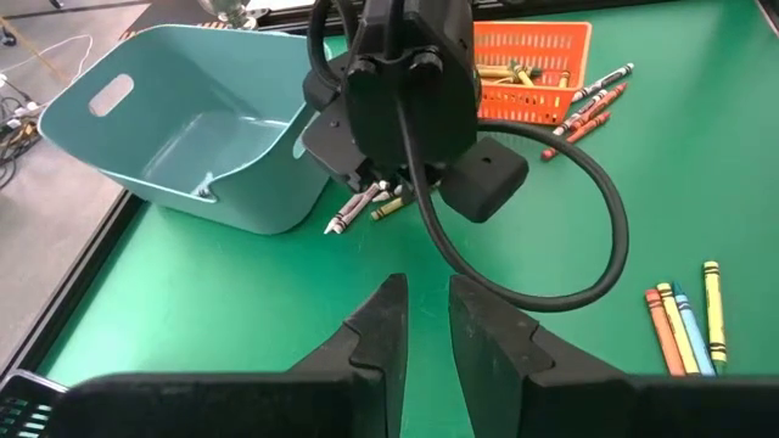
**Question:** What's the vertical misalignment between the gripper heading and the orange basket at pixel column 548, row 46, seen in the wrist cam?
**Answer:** up: 0.091 m

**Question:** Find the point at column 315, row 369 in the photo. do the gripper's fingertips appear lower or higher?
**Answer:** higher

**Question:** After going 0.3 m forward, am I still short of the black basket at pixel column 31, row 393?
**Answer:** no

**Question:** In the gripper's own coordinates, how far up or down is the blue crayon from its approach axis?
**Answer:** down: 0.108 m

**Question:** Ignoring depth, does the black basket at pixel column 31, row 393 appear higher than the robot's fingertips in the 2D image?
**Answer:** no

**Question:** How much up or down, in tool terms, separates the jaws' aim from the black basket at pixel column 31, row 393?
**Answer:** down: 0.182 m

